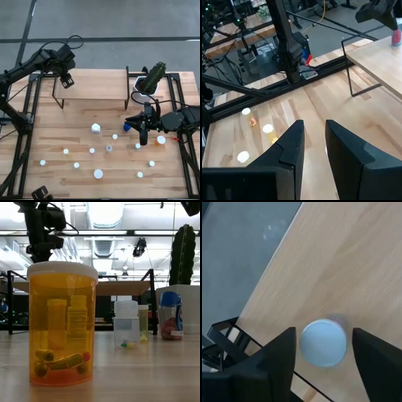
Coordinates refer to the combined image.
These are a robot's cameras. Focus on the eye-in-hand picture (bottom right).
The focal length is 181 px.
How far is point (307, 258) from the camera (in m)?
0.159
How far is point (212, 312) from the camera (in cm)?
132.5
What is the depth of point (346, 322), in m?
0.154
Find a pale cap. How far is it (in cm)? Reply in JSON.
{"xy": [323, 343], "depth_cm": 9.6}
